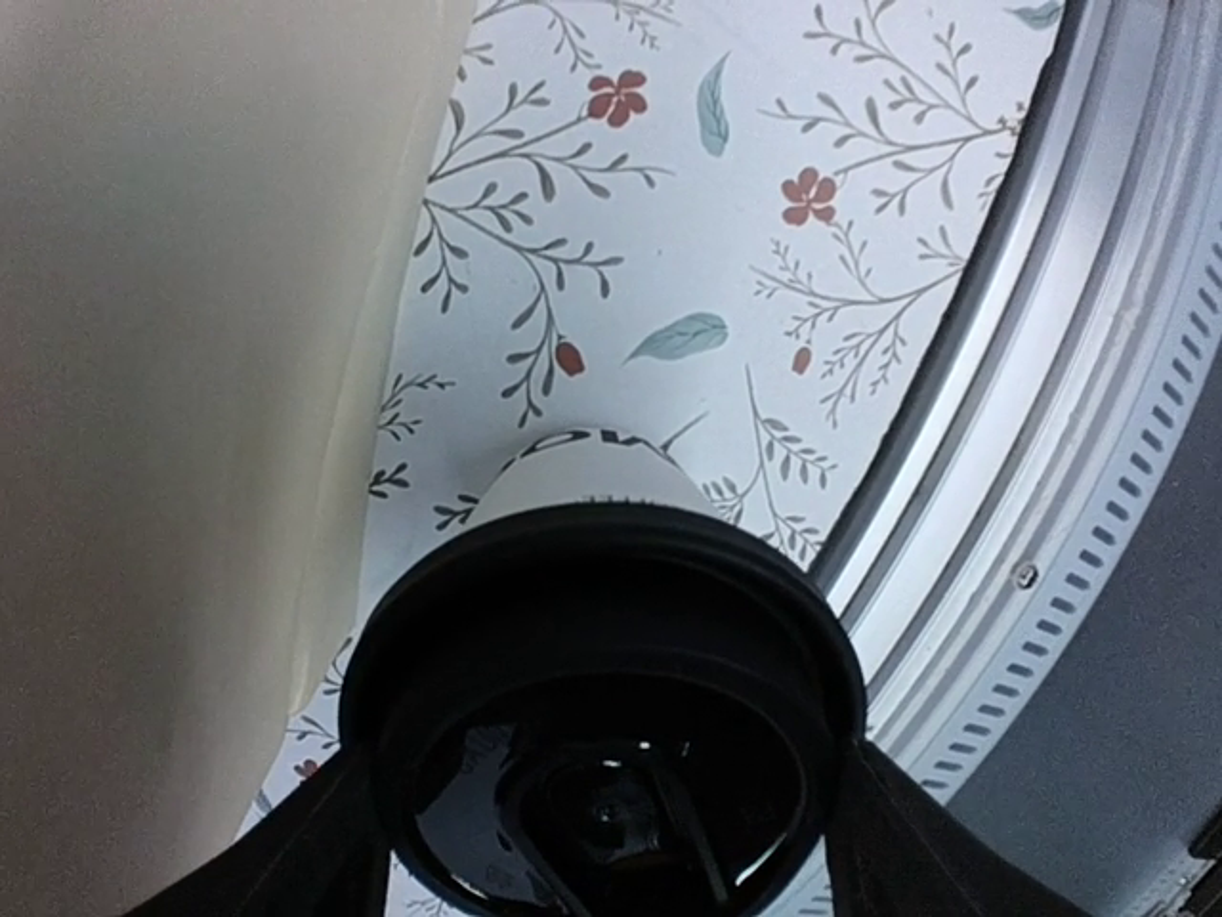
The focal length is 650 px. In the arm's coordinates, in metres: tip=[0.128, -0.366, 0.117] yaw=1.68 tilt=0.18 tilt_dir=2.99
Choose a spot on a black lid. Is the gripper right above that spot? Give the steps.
Black lid: at (602, 631)
Spot straight below the gripper: (607, 779)
Offset right in the image ≈ 0.000 m
Offset up in the image ≈ 0.033 m
Image right, in the arm's axes = (cos(yaw), sin(yaw)) = (cos(1.68), sin(1.68)) = (-0.109, 0.994)
Image up, in the arm's axes = (-sin(yaw), cos(yaw)) = (-0.994, -0.109)
Move = offset right * image right + offset up * image up = 0.000 * (-0.109, 0.994) + 0.033 * (-0.994, -0.109) = (-0.033, -0.004) m
New position = tip + move = (0.128, -0.366) + (-0.033, -0.004) = (0.095, -0.370) m
Distance to move = sqrt((-0.033)^2 + (-0.004)^2) = 0.033 m
Lined up (within 0.02 m)? 0.033 >= 0.02, so no
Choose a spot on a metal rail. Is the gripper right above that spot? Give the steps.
Metal rail: at (1032, 478)
Spot straight below the gripper: (607, 779)
Offset right in the image ≈ 0.160 m
Offset up in the image ≈ 0.009 m
Image right, in the arm's axes = (cos(yaw), sin(yaw)) = (cos(1.68), sin(1.68)) = (-0.109, 0.994)
Image up, in the arm's axes = (-sin(yaw), cos(yaw)) = (-0.994, -0.109)
Move = offset right * image right + offset up * image up = 0.160 * (-0.109, 0.994) + 0.009 * (-0.994, -0.109) = (-0.026, 0.158) m
New position = tip + move = (0.128, -0.366) + (-0.026, 0.158) = (0.102, -0.208) m
Distance to move = sqrt((-0.026)^2 + 0.158^2) = 0.160 m
Lined up (within 0.02 m)? 0.160 >= 0.02, so no
